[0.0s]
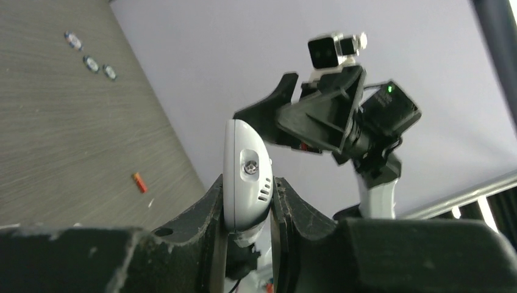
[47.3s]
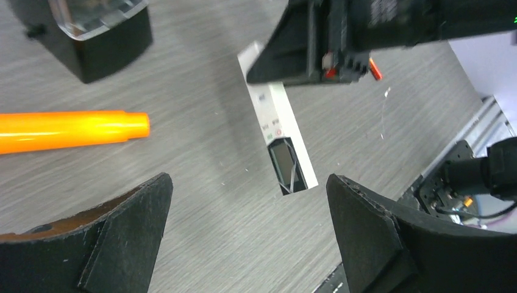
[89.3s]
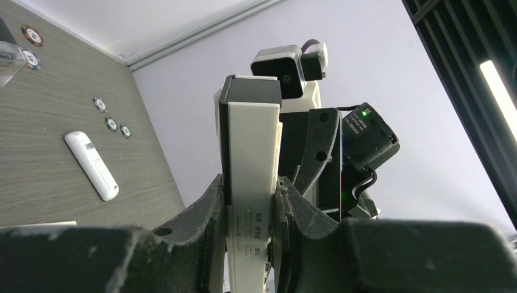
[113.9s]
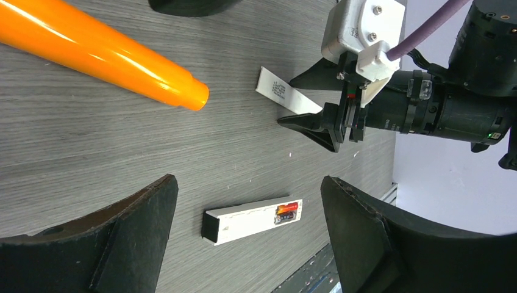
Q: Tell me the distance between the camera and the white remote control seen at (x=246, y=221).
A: 27.8 cm
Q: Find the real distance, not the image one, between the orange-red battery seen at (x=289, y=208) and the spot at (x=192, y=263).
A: 13.5 cm
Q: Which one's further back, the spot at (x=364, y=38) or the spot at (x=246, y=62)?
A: The spot at (x=246, y=62)
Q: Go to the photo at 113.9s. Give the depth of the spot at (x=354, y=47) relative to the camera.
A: 17.0 cm
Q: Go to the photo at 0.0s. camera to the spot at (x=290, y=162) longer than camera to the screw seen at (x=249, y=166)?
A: Yes
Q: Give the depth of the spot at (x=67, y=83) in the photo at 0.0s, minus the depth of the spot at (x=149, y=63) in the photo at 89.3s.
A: -44.8 cm
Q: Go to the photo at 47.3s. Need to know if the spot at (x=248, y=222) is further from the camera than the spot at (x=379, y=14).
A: Yes
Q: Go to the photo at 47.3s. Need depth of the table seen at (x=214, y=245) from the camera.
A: 28.8 cm
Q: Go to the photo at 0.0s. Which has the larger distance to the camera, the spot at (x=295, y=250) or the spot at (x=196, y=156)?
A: The spot at (x=196, y=156)
